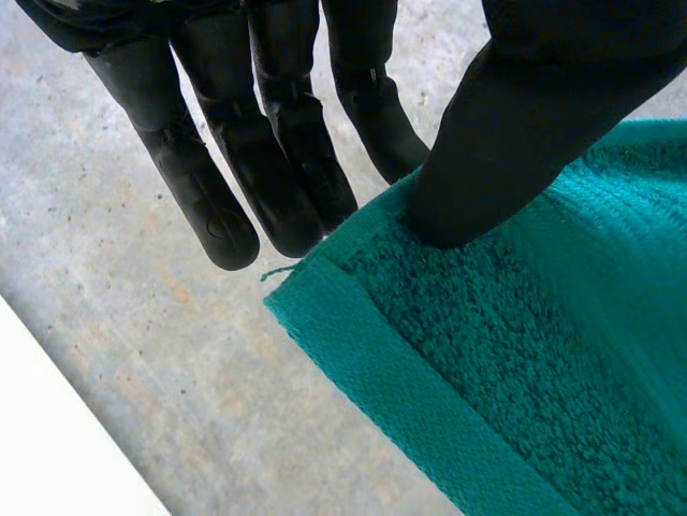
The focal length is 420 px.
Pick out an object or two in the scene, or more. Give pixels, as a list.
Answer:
- towel [515, 367]

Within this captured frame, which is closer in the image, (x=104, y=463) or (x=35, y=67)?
(x=104, y=463)

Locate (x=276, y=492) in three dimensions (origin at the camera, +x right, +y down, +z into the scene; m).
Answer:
(-0.103, 0.351, 0.635)

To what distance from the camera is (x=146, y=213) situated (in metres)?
0.704

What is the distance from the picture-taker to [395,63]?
75.0 centimetres

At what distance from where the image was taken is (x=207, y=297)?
2.239ft

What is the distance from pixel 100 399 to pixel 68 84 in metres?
0.546

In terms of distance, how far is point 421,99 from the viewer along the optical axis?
739mm

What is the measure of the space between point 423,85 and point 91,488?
836 millimetres

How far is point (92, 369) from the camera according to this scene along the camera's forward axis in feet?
2.180

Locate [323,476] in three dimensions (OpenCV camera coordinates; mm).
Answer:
(-32, 327, 639)

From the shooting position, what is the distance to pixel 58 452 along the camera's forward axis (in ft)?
2.056

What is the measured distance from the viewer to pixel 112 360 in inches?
26.24

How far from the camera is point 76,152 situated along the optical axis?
28.33 inches

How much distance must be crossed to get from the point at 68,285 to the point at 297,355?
1.295 ft

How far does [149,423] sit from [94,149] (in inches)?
18.36
